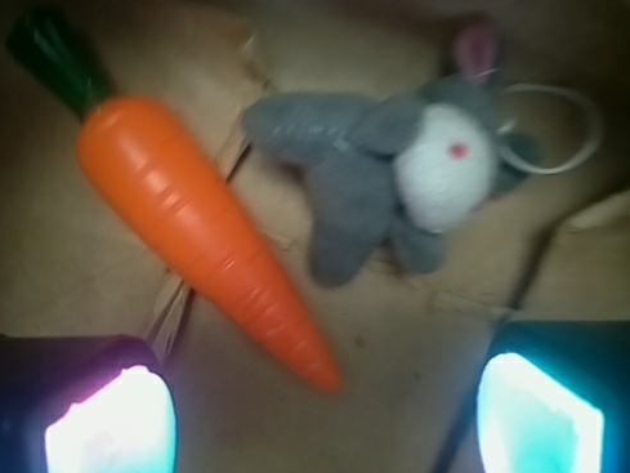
Question: Point x=45, y=117 is how far from the camera? No need to be exact. Write numbers in words.
Answer: One hundred twenty-one millimetres.

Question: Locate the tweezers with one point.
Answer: Can't see any tweezers.

Question: How far is the plush bunny at x=400, y=170 from me, looking through this camera? No need to be exact. Write numbers in words.
Answer: One hundred millimetres.

Question: How far away from the viewer does the carrot at x=197, y=232 sit? No need to be exact. Write numbers in words.
Answer: One hundred five millimetres.

